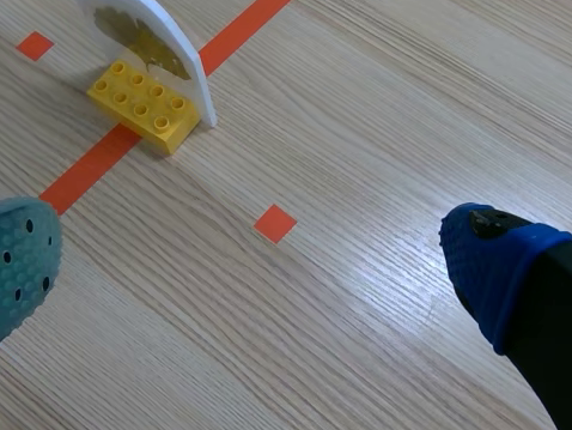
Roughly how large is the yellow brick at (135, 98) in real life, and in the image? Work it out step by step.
Real size ≈ 6.8 cm
Edge pixels: (102, 75), (188, 134)
Apparent size = √((188 - 102)² + (134 - 75)²) = 104 px
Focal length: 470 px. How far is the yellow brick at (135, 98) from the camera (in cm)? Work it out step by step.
Depth = focal length · real size / apparent size = 470 · 6.8 / 104 = 30.7 cm
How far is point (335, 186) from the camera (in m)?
0.314
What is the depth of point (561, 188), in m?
0.328
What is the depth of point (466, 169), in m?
0.328
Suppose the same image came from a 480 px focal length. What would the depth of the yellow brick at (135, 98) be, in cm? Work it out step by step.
Depth = focal length · real size / apparent size = 480 · 6.8 / 104 = 31.4 cm
